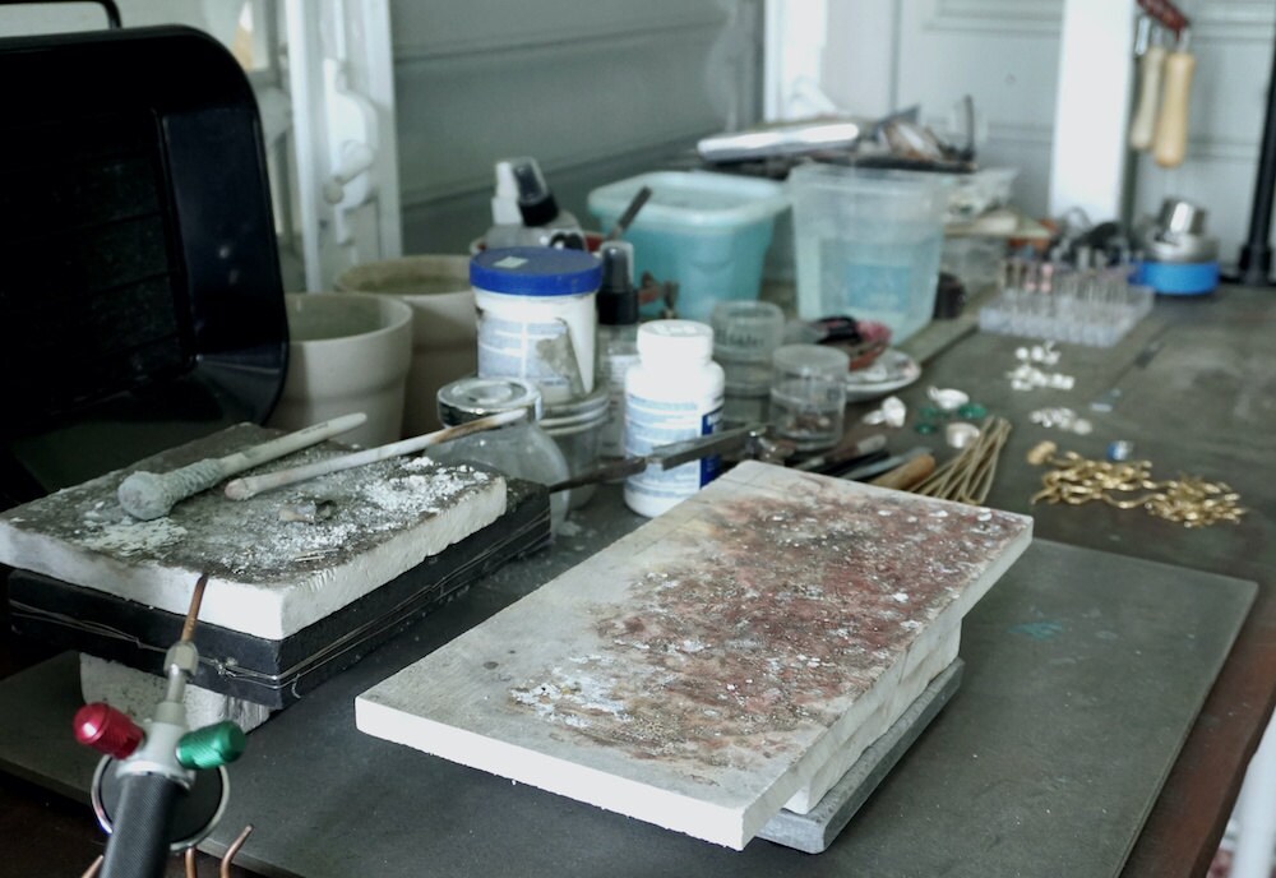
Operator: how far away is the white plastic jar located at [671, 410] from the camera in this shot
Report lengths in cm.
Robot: It's roughly 122 cm from the lens.
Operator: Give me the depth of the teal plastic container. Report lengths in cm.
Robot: That's 154 cm.
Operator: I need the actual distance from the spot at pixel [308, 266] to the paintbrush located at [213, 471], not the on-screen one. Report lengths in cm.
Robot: Around 42 cm, point to point.
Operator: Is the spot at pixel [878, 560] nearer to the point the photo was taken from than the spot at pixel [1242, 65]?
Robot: yes
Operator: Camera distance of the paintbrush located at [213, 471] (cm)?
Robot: It's about 106 cm away.
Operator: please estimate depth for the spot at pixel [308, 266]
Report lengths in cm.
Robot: Roughly 145 cm.
